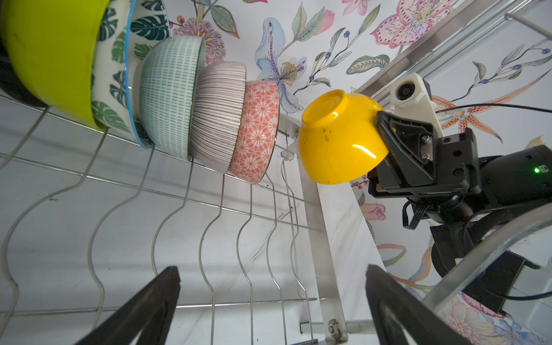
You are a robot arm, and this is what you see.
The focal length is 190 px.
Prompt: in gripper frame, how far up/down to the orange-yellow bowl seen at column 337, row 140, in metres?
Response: In the gripper frame, the vertical correction needed to align with the orange-yellow bowl seen at column 337, row 140 is 0.024 m up.

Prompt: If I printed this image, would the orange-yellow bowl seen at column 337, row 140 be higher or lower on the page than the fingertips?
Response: The orange-yellow bowl seen at column 337, row 140 is higher in the image.

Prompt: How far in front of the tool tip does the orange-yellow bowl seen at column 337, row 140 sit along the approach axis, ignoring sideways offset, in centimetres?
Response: About 12.4 cm, forward only.

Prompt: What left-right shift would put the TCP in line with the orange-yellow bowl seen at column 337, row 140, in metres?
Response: 0.067 m right to line up with the orange-yellow bowl seen at column 337, row 140.

